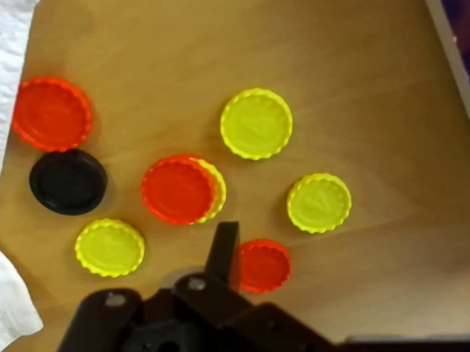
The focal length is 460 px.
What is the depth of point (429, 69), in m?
0.201
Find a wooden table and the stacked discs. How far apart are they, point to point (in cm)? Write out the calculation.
Wooden table: at (375, 65), depth ≈ 19.7 cm
Stacked discs: at (176, 189), depth ≈ 20.1 cm
Gap across the image ≈ 10.3 cm
Depth gap = 20.1 - 19.7 = 0.4 cm
Total distance = sqrt(gap across the image^2 + depth gap^2) = sqrt(10.3^2 + 0.4^2) = 10.3 cm
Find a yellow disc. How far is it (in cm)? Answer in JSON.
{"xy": [256, 123], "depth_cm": 20.0}
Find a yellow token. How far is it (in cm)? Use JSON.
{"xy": [218, 193], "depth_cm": 20.8}
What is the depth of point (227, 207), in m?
0.224
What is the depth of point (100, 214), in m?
0.218
